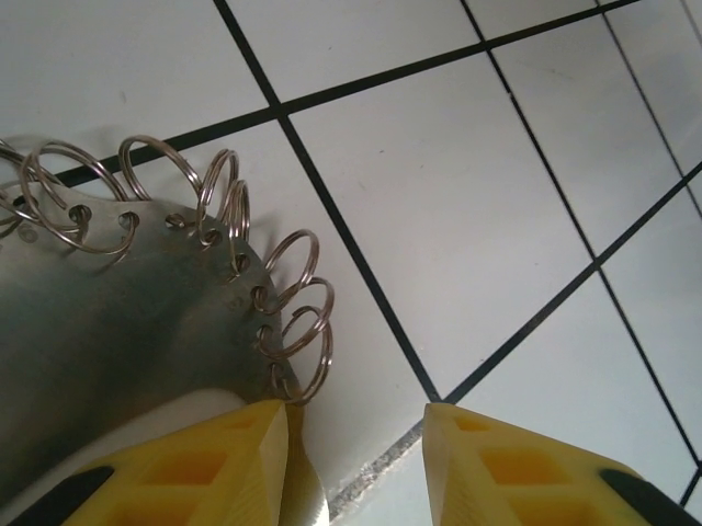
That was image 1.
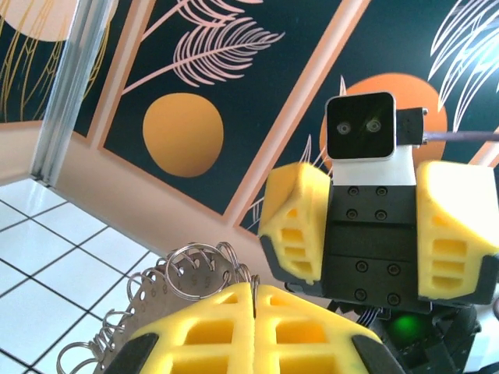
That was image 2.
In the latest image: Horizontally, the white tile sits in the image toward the left.
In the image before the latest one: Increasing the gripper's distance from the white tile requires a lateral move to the left.
